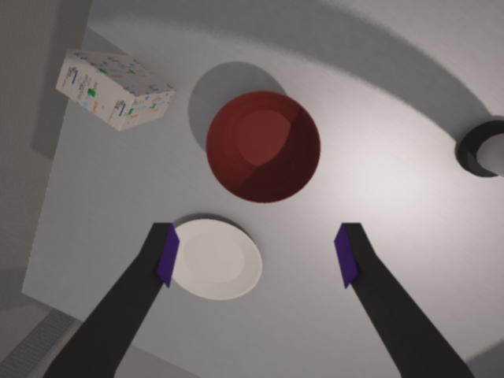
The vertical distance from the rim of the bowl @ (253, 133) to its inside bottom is 77mm.
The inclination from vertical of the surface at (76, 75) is 90 degrees.
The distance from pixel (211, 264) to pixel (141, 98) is 385mm.
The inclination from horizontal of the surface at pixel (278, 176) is 56 degrees.
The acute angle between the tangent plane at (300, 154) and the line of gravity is 36 degrees.
